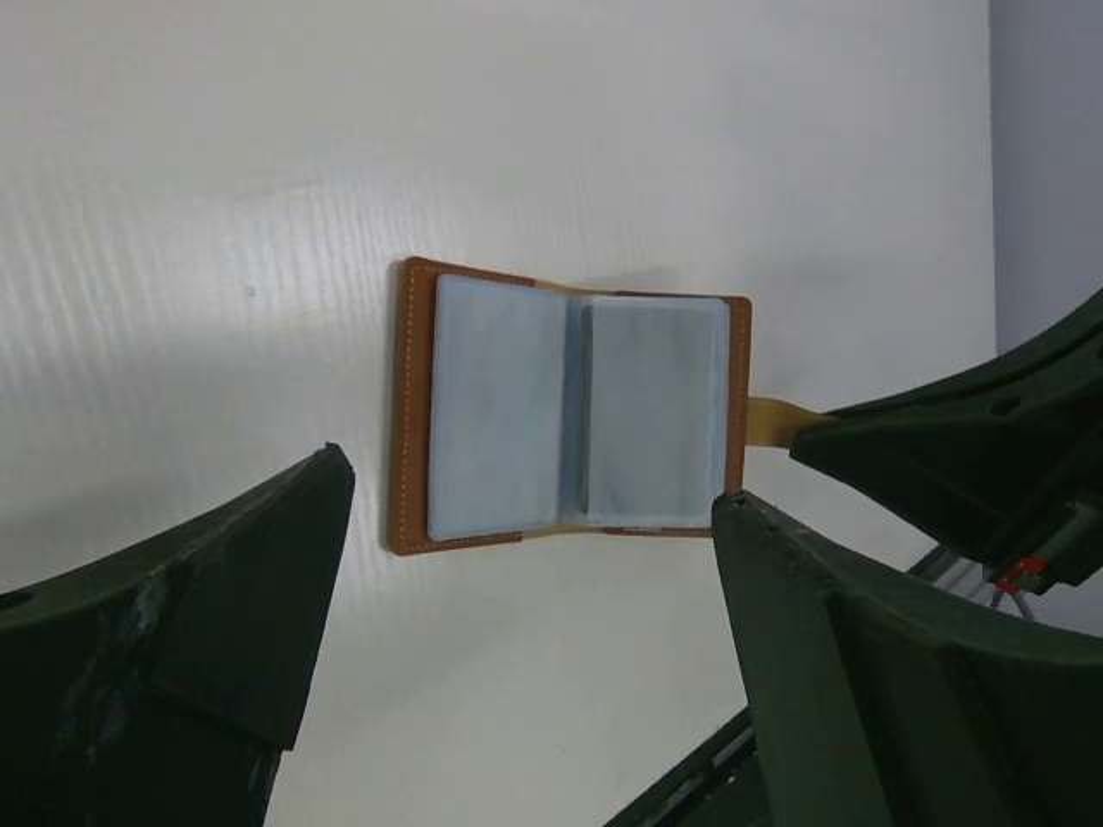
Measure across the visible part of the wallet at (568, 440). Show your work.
Physical size ≈ 9.9 cm
Opposite edges: (564, 531), (576, 288)
Size in the image = √((576 − 564)² + (531 − 288)²) = 243 px
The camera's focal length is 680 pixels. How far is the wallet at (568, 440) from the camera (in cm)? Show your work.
Distance from the camera = focal length × physical size ÷ size in the image = 680 × 9.9 ÷ 243 = 27.7 cm
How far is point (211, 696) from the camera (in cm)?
9.3
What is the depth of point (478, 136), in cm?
25.2
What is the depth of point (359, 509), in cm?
22.8
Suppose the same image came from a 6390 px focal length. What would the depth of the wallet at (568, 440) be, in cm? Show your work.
Distance from the camera = focal length × physical size ÷ size in the image = 6390 × 9.9 ÷ 243 = 260.3 cm
